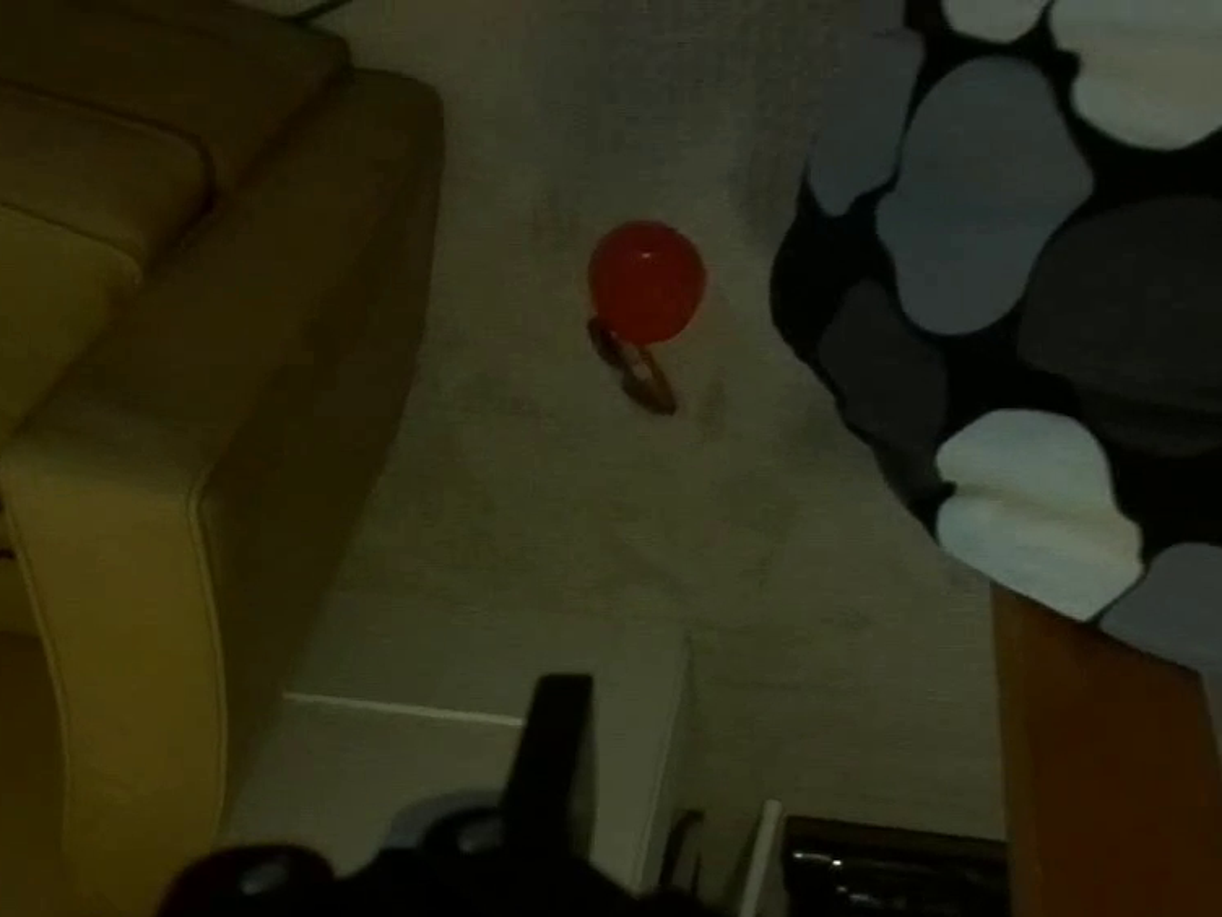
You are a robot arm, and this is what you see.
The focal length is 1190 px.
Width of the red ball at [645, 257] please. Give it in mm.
about 116 millimeters
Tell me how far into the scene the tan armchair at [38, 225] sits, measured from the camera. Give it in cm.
about 80.1 centimeters
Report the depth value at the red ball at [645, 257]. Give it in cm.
about 118.4 centimeters
